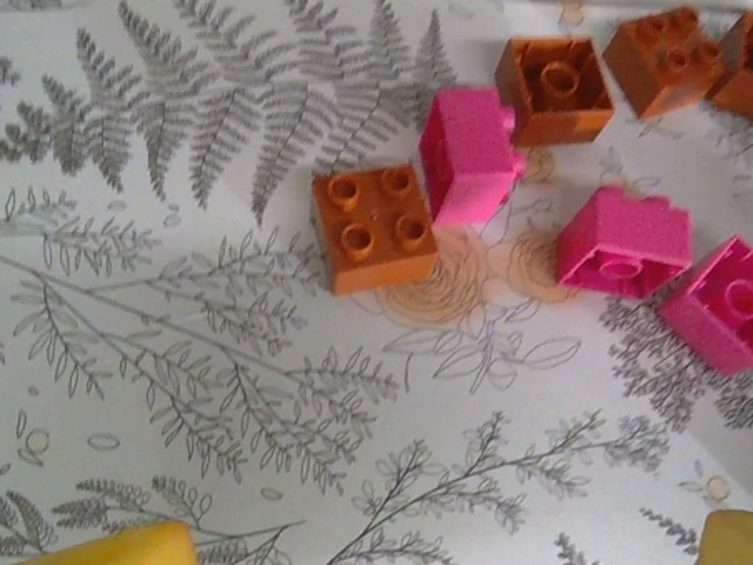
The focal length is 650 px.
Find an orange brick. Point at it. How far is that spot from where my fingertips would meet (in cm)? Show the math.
Where the fingertips would meet: pixel (447, 550), depth ≈ 9.4 cm
Orange brick: pixel (380, 244), depth ≈ 18.9 cm
Forward = object depth - fingertip depth = 18.9 - 9.4 = 9.5 cm
Right of the fingertips ≈ -1.8 cm
Down from the fingertips ≈ -5.4 cm
Total distance = √(forward² + right² + down²) = √(9.5² + (-1.8)² + (-5.4)²) = 11.1 cm
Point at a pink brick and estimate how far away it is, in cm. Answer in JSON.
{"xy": [735, 307], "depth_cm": 20.7}
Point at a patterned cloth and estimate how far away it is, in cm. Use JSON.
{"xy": [447, 482], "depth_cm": 19.0}
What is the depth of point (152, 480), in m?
0.175
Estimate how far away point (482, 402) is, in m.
0.200
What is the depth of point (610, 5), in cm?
26.5
